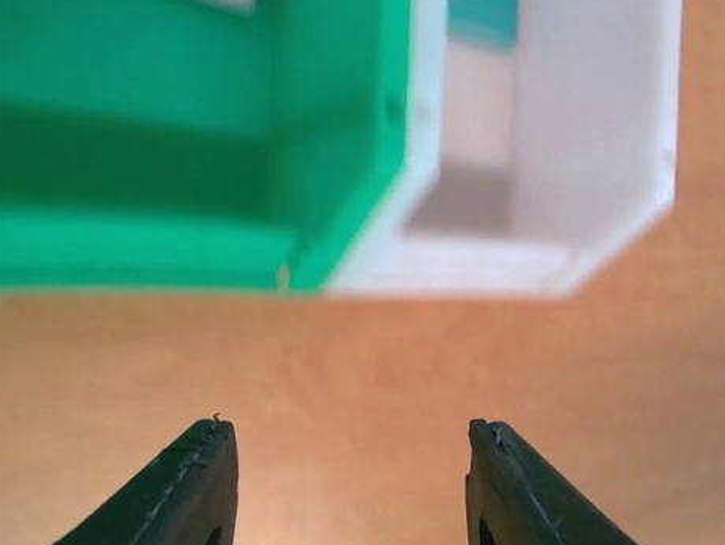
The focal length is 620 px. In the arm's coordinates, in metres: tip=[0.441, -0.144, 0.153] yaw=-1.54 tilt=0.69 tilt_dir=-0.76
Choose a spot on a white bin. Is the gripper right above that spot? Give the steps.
White bin: pixel (561, 123)
Spot straight below the gripper: (155, 335)
Error right in the picture: about 0.163 m
Error up in the picture: about 0.085 m
Picture right, in the arm's axes = (cos(yaw), sin(yaw)) = (cos(-1.54), sin(-1.54)) = (0.031, -1.000)
Picture up, in the arm's axes = (-sin(yaw), cos(yaw)) = (1.000, 0.031)
Move = error right * picture right + error up * picture up = 0.163 * (0.031, -1.000) + 0.085 * (1.000, 0.031) = (0.090, -0.160) m
New position = tip + move = (0.441, -0.144) + (0.090, -0.160) = (0.531, -0.304) m
Distance to move = sqrt(0.090^2 + (-0.160)^2) = 0.184 m
Lined up (within 0.02 m)? 0.184 >= 0.02, so no
